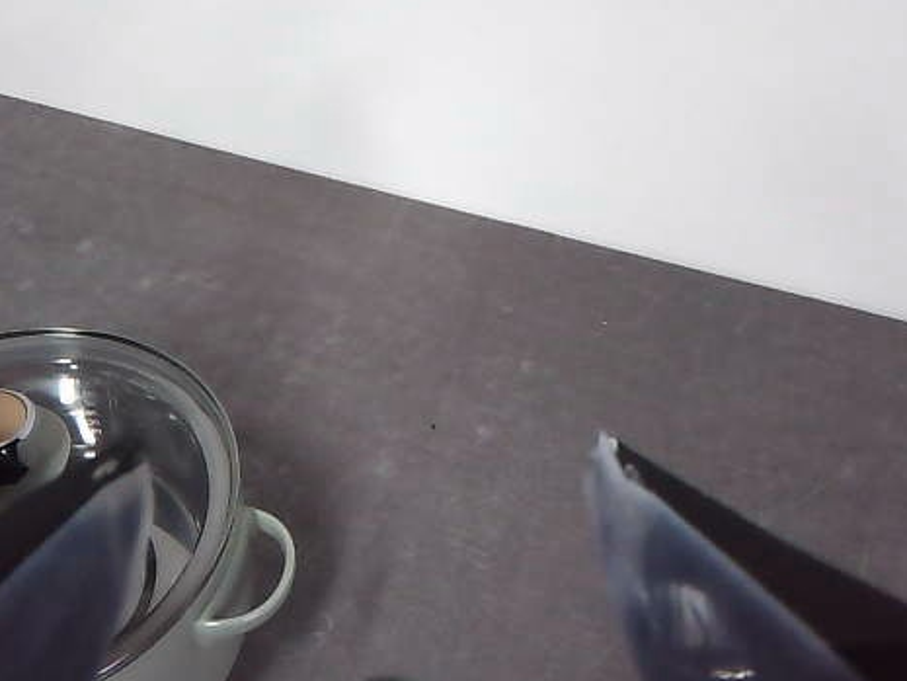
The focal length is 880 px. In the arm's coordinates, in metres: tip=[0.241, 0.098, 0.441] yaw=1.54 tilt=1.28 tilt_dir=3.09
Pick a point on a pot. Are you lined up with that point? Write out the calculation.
Pot: at (194, 640)
Spot straight below the gripper: below the picture
Offset right in the picture: about -0.052 m
Offset up in the picture: about 0.144 m
Picture right, in the arm's axes = (cos(yaw), sin(yaw)) = (cos(1.54), sin(1.54)) = (0.031, 1.000)
Picture up, in the arm's axes = (-sin(yaw), cos(yaw)) = (-1.000, 0.031)
Move = offset right * picture right + offset up * picture up = -0.052 * (0.031, 1.000) + 0.144 * (-1.000, 0.031) = (-0.146, -0.048) m
Target = tip + move = (0.241, 0.098) + (-0.146, -0.048) = (0.095, 0.050) m
Distance to move = sqrt((-0.146)^2 + (-0.048)^2) = 0.154 m
Lined up (within 0.02 m)? 0.154 >= 0.02, so no
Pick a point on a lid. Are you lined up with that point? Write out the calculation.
Lid: at (125, 399)
Spot straight below the gripper: below the picture
Offset right in the picture: about -0.118 m
Offset up in the picture: about 0.289 m
Picture right, in the arm's axes = (cos(yaw), sin(yaw)) = (cos(1.54), sin(1.54)) = (0.031, 1.000)
Picture up, in the arm's axes = (-sin(yaw), cos(yaw)) = (-1.000, 0.031)
Move = offset right * picture right + offset up * picture up = -0.118 * (0.031, 1.000) + 0.289 * (-1.000, 0.031) = (-0.293, -0.109) m
Target = tip + move = (0.241, 0.098) + (-0.293, -0.109) = (-0.052, -0.011) m
Distance to move = sqrt((-0.293)^2 + (-0.109)^2) = 0.313 m
Lined up (within 0.02 m)? 0.313 >= 0.02, so no
